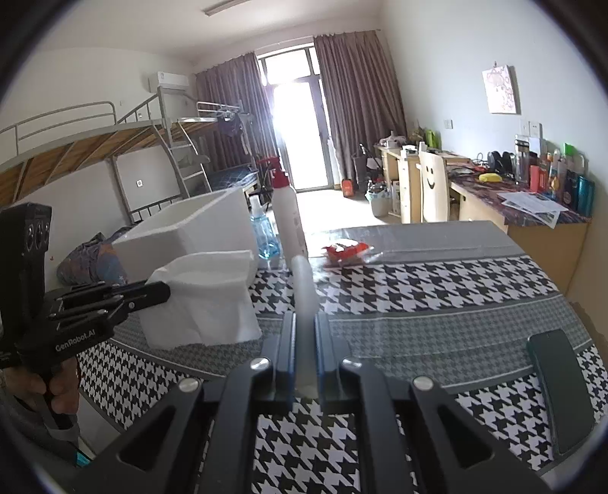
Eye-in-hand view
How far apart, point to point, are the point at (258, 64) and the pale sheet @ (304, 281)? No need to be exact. 4.3 meters.
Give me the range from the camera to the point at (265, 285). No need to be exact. 0.4 meters.
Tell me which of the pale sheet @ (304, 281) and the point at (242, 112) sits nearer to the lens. The pale sheet @ (304, 281).
